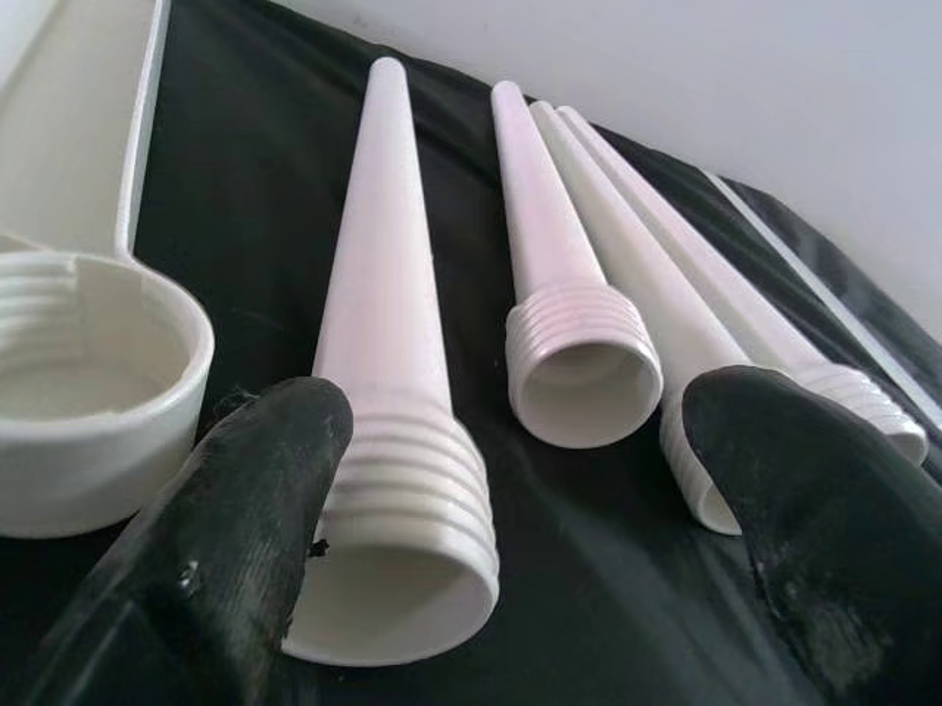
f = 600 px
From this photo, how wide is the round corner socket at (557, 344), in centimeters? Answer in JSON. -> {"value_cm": 5.2}
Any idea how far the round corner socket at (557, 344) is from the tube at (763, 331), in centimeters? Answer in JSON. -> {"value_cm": 9.4}
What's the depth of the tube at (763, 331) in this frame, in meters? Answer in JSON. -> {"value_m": 0.235}
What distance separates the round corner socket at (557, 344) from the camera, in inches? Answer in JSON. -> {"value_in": 7.9}
